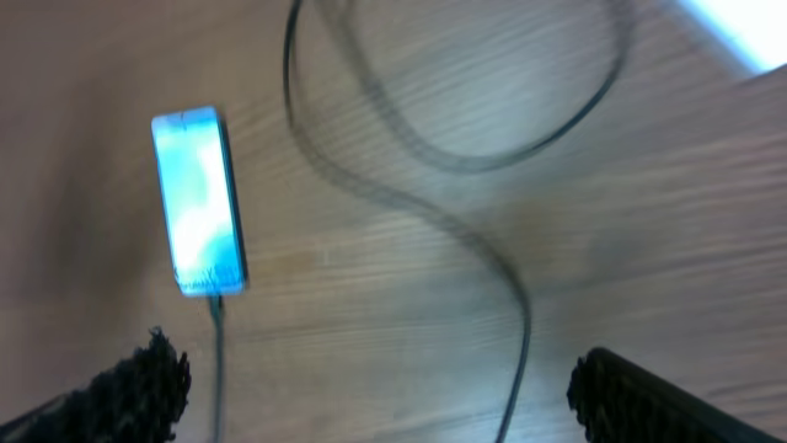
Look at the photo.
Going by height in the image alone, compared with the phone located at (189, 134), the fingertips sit lower.
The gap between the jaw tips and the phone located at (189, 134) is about 33.6 cm.
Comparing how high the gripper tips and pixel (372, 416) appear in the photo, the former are higher.
